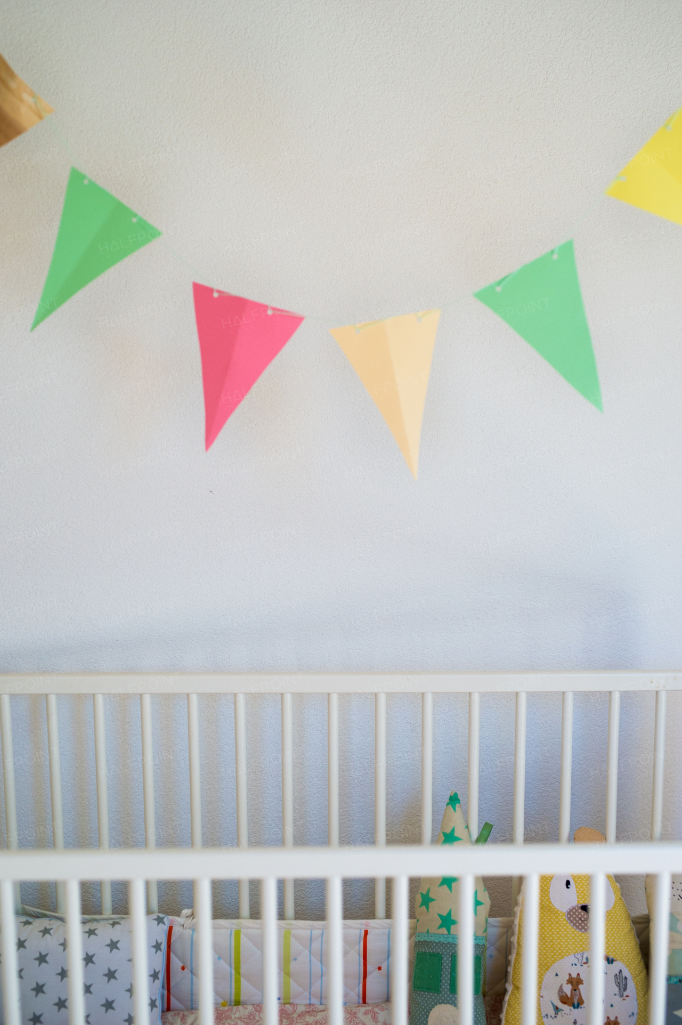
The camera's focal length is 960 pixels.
The Euclidean distance from the pink triangular flag at pixel (x=236, y=348) to the green triangular flag at pixel (x=550, y=315) measures 0.4 meters.
Taking depth into account, the white crib slat at pixel (x=147, y=795) and the striped fabric bumper at pixel (x=290, y=962) are 0.3 meters apart.
The distance from the camera to the green triangular flag at pixel (x=550, y=315) is 1.2 meters.
From where the picture was taken, pixel (x=137, y=9) is about 1.3 meters away.
As the crow flies, pixel (x=161, y=513) to pixel (x=485, y=71) is 0.8 meters.
